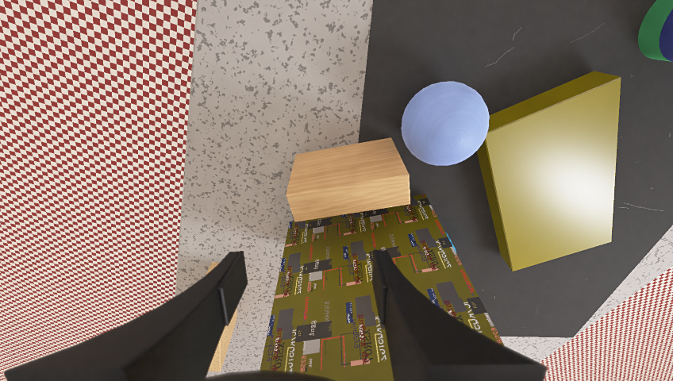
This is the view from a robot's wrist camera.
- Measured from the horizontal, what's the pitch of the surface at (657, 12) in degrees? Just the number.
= 90
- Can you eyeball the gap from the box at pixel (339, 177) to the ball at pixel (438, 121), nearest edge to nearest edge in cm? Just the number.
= 0.7
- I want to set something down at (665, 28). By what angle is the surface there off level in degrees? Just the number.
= 89
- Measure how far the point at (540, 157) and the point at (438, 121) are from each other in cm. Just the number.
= 10.5
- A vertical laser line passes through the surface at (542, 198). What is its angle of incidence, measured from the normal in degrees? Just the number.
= 0
